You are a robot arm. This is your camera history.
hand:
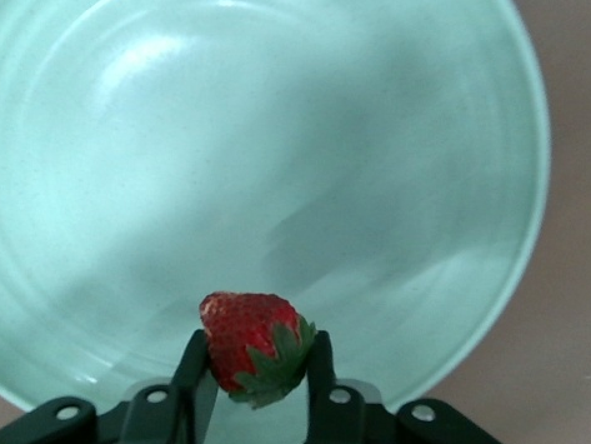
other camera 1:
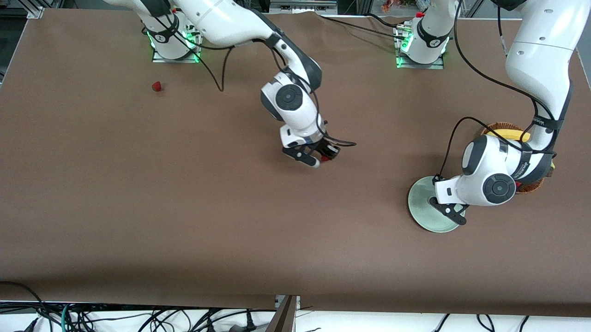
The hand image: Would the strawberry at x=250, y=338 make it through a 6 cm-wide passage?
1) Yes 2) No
1)

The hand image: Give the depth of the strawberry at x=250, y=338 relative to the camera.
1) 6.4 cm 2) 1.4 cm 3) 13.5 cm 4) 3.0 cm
3)

